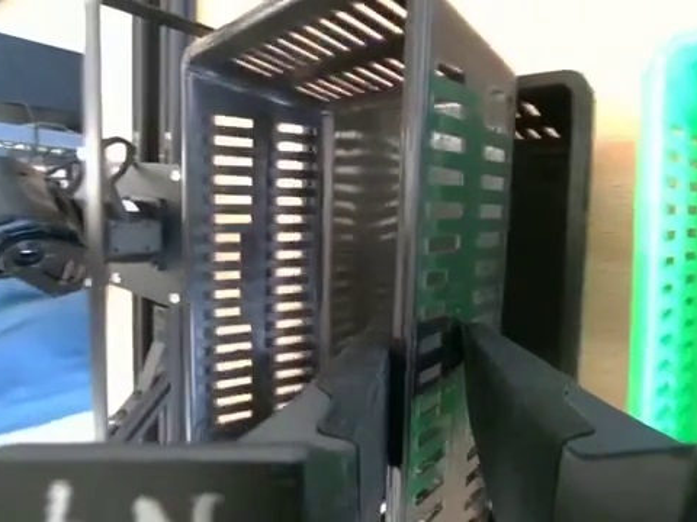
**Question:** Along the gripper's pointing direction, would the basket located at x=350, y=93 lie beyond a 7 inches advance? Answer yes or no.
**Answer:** no

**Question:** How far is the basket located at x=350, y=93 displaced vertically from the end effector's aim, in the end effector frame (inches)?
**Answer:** up: 2.0

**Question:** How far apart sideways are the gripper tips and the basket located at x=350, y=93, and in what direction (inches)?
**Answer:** left: 1.0

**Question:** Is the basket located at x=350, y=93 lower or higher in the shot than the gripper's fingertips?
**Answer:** higher

